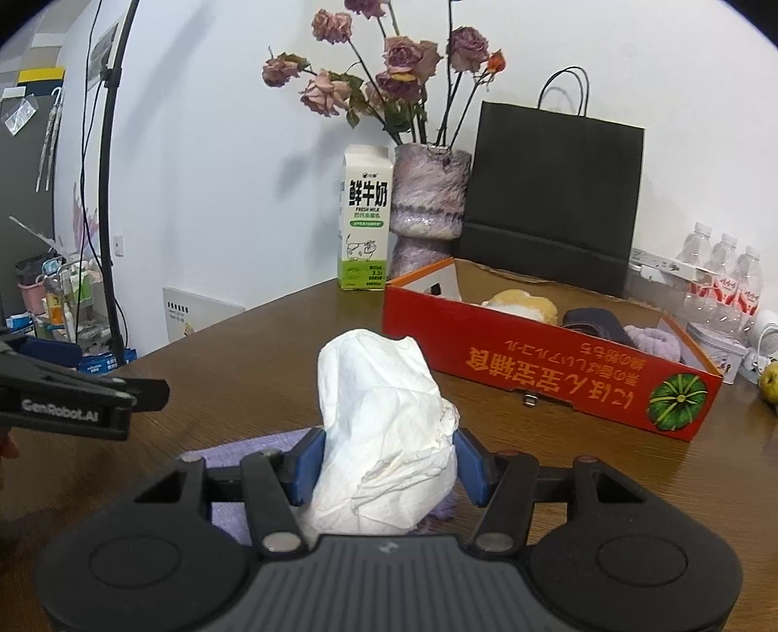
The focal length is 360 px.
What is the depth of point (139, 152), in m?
0.918
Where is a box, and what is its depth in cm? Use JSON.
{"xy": [365, 187], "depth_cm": 50.4}
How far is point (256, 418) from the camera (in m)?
0.247
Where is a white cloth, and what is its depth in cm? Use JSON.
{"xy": [390, 457], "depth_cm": 12.2}
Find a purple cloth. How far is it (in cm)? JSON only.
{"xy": [228, 517], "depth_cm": 15.7}
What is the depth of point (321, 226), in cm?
74.2
